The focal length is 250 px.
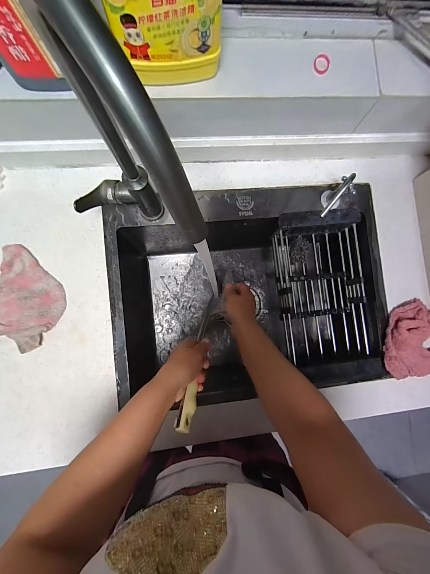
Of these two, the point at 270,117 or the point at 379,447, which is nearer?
the point at 270,117

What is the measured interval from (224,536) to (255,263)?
61.7 centimetres

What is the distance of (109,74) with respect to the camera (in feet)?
0.430

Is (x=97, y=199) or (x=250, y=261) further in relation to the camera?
(x=250, y=261)

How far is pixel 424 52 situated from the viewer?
17.41 inches

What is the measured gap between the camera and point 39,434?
473mm

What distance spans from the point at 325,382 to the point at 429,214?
45.2cm

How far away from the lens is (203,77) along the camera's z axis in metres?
0.424

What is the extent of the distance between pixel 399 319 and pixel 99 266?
0.638m

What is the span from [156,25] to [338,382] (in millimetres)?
643

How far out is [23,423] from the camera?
472 mm

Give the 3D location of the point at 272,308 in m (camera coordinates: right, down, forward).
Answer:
(0.179, 0.068, 0.744)

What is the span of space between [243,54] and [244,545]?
654 mm

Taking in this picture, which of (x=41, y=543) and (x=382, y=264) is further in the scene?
(x=382, y=264)

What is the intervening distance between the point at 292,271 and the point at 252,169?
0.252 metres

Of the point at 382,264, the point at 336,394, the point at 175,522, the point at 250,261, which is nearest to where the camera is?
the point at 175,522

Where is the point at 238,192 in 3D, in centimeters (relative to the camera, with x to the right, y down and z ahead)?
(5.5, -20.4, 55.5)

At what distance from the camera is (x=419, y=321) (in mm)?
500

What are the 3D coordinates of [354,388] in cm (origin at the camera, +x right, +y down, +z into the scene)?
(30.6, 22.1, 51.0)

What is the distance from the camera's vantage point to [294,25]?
1.430 ft

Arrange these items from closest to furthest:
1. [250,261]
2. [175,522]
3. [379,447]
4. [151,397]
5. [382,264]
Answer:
[175,522]
[151,397]
[382,264]
[250,261]
[379,447]

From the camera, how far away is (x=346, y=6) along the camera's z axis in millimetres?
430

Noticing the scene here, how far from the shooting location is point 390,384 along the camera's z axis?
0.518m
